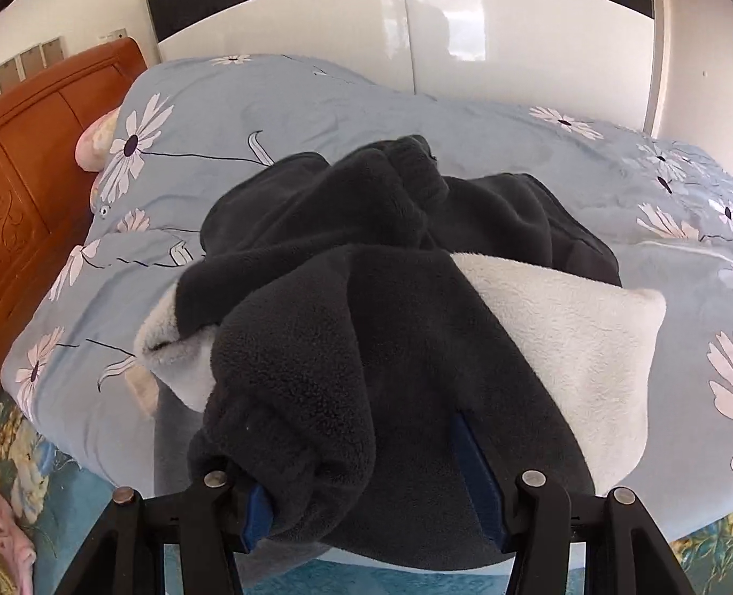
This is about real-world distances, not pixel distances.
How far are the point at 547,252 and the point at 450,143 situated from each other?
52.5 centimetres

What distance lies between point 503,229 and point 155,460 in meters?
0.303

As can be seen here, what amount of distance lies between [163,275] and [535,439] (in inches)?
18.58

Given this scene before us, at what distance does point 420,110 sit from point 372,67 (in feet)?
1.602

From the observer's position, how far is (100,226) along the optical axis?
1.677ft

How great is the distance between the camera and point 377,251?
11.6 centimetres

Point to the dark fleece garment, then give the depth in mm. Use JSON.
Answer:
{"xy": [350, 349], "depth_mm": 91}

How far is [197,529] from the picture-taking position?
5.1cm

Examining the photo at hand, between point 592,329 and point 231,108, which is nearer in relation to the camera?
point 592,329

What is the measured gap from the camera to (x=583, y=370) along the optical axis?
110 mm

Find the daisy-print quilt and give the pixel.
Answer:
[703,263]

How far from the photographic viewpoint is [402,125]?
693mm

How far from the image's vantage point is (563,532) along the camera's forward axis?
4.7 cm

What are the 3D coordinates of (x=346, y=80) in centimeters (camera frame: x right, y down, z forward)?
(-5.6, -60.6, 76.9)

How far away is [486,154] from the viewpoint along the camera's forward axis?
1.861ft

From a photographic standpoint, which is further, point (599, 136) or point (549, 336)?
point (599, 136)

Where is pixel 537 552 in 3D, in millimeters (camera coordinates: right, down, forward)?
(34, 50, 44)

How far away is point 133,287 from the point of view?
1.274ft

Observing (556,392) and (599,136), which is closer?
(556,392)
